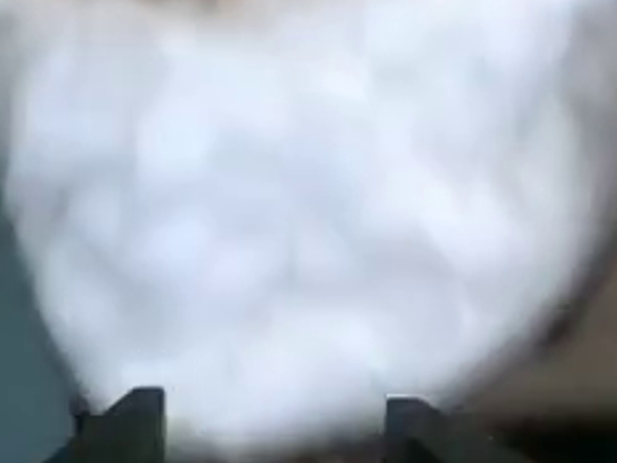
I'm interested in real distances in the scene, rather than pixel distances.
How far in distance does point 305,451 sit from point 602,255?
0.073m

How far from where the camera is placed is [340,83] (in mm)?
154

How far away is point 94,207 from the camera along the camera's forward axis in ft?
0.469

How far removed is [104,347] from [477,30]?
9.0 cm

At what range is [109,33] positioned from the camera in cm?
14.4

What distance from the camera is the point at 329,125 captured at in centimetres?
15.3

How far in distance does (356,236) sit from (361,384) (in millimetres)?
27

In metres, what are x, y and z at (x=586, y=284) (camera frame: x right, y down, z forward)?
(0.055, 0.011, 0.180)

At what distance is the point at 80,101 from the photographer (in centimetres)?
14.1

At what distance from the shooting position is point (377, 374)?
0.161 meters

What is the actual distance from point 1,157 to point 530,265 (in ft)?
0.337

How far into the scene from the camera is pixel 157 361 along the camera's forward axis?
0.489ft

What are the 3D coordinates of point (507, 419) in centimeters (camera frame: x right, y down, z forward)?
(3.8, 3.7, 17.1)

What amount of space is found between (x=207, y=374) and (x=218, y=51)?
0.056 meters

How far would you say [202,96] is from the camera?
0.144m

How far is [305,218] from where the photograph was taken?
15.4cm

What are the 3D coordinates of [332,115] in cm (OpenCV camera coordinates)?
(0.4, -2.0, 15.3)

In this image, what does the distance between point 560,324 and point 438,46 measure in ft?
0.197
